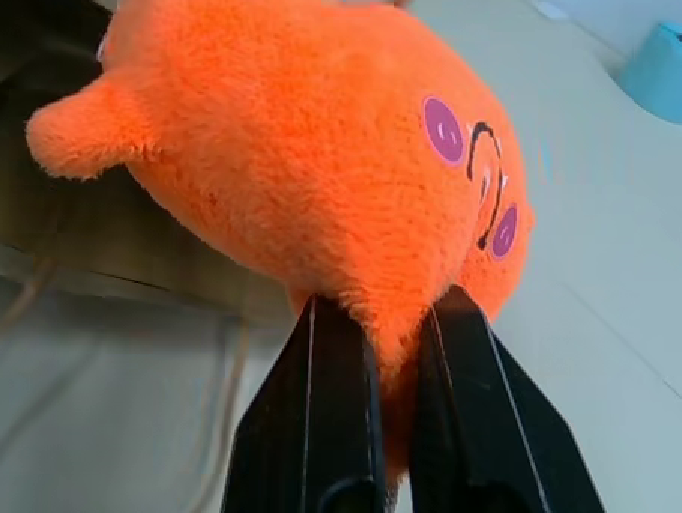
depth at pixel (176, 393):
22 cm
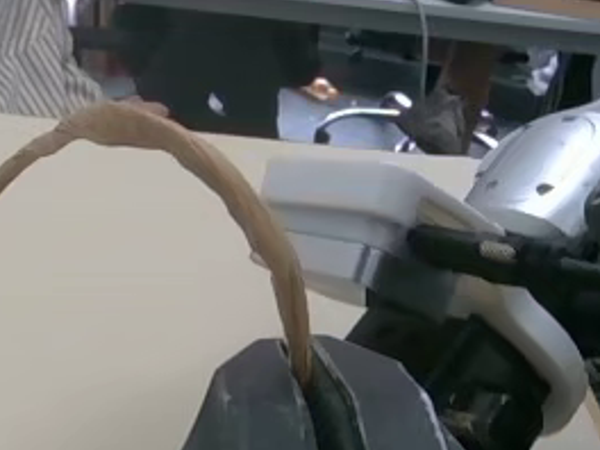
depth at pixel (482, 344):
26 cm
